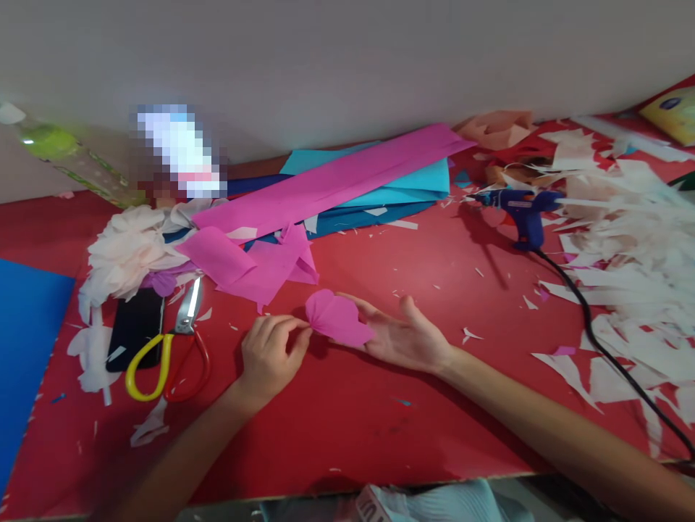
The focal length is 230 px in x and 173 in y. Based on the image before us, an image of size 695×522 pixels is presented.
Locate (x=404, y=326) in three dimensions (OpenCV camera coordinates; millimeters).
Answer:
(59, 95, 264)

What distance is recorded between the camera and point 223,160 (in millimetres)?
373

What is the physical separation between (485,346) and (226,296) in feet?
1.183

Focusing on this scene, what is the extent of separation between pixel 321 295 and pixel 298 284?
0.251 feet

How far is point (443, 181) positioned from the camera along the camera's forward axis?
1.372ft

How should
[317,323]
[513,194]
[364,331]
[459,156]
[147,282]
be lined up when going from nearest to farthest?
[364,331], [317,323], [147,282], [513,194], [459,156]

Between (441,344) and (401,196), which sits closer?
(441,344)

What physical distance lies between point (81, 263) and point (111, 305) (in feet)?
0.484

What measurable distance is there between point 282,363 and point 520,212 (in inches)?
15.91

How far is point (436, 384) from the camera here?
29.3cm

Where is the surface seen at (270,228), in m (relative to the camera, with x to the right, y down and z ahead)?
(-0.131, -0.074, 0.368)

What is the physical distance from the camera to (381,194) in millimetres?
406

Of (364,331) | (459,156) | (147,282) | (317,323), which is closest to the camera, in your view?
(364,331)

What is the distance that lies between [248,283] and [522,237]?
16.08 inches

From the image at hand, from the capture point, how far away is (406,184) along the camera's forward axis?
1.342 feet

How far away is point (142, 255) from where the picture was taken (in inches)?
11.83

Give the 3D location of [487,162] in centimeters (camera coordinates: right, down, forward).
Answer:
(24.9, -23.9, 48.8)

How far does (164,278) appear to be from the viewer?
30.6 cm

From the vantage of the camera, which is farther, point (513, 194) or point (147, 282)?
point (513, 194)

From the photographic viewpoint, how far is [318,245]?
37.1cm

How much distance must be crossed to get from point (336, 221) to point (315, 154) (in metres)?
0.196

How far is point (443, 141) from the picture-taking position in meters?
0.436
